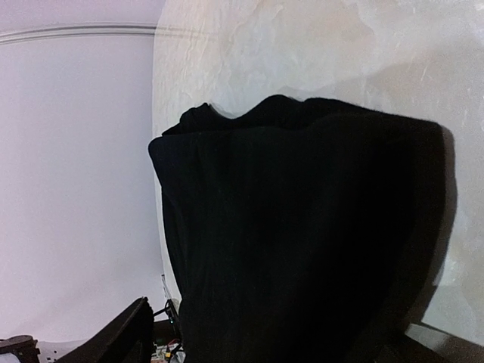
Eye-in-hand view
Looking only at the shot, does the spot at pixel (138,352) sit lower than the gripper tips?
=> Yes.
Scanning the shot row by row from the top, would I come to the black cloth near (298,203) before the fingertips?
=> Yes.
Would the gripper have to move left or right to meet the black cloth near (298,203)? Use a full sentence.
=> Relative to the gripper, the black cloth near (298,203) is on the right.
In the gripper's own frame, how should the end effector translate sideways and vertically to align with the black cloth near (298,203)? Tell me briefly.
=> Shift 0.9 inches right and 1.2 inches up.
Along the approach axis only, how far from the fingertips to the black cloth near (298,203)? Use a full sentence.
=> To be level with the black cloth near (298,203), the gripper must still advance 1.3 inches.
